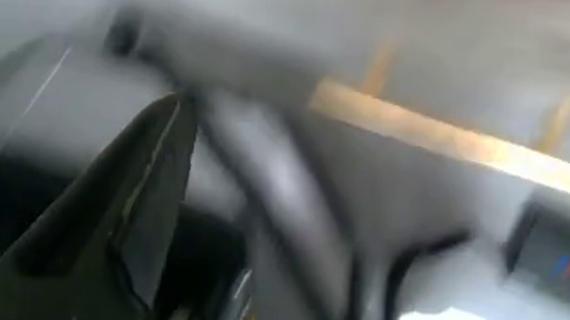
**Question:** From the camera, how far is pixel (375, 240) in inches? Answer in JSON.
**Answer:** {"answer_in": 29.7}

**Question:** Distance of pixel (426, 228) from the lens in inches? Answer in JSON.
**Answer:** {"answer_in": 28.8}

**Question:** How much distance separates the camera from pixel (206, 211) in inches? Answer in JSON.
**Answer:** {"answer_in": 21.6}

**Question:** From where this photo was taken, how far away is pixel (222, 312) in inches? Answer in JSON.
**Answer:** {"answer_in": 22.7}

**Question:** what is distance of pixel (528, 205) to the camera
(Unit: inches) Answer in JSON.
**Answer:** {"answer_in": 26.9}

**Question:** How far does pixel (473, 211) lie from the point of view of this shot in inches? Answer in JSON.
**Answer:** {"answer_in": 27.8}

**Question:** Estimate the distance from the camera to pixel (439, 172). (Unit: inches) Answer in JSON.
**Answer:** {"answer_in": 28.1}

